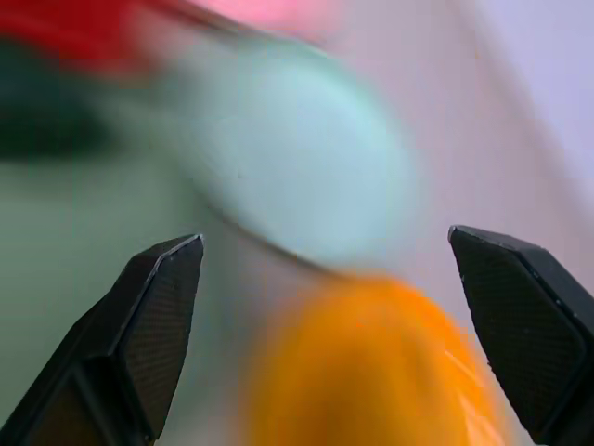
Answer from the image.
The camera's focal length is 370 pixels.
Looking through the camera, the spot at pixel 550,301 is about 6.4 cm away.
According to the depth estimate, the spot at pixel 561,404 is 6.3 cm from the camera.
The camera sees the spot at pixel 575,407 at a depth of 6.2 cm.
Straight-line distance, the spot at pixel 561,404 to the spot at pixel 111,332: 7.8 cm.
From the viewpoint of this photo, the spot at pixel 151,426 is 6.7 cm away.
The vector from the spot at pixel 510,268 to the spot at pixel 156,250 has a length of 7.6 cm.
